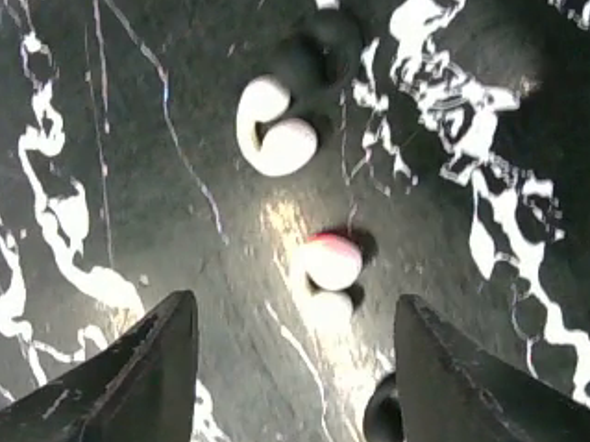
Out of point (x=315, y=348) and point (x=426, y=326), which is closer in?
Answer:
point (x=426, y=326)
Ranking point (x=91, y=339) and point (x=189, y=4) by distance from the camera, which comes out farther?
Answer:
point (x=91, y=339)
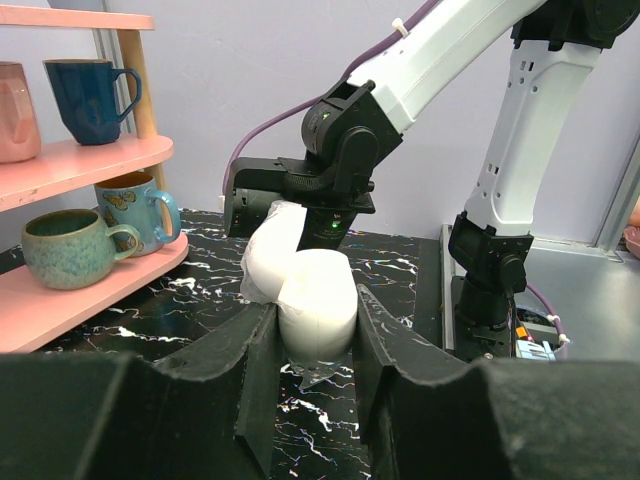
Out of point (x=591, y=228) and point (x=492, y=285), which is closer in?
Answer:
point (x=492, y=285)
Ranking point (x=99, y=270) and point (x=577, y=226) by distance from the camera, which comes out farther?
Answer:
point (x=577, y=226)
